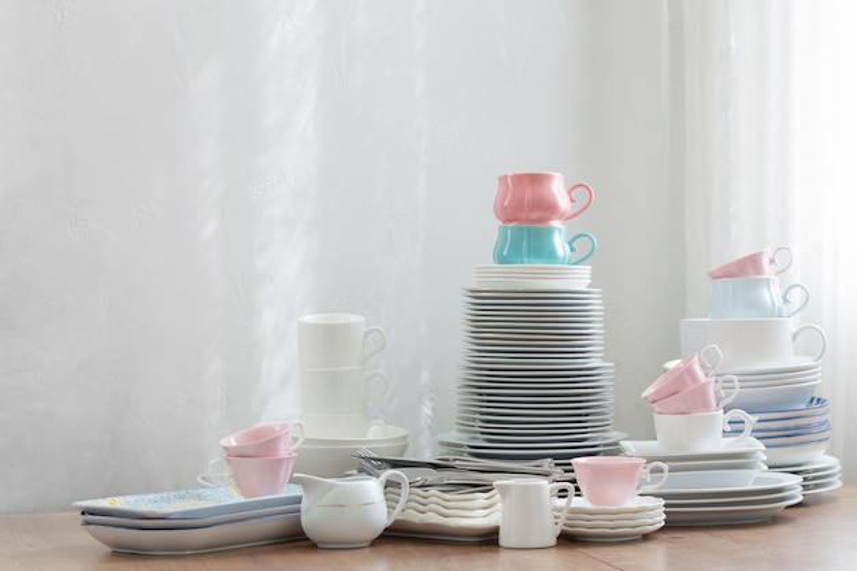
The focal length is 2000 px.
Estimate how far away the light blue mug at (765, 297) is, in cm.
294.6
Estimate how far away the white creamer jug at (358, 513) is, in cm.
263.4
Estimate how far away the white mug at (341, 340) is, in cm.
296.2
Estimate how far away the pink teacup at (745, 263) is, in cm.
295.7
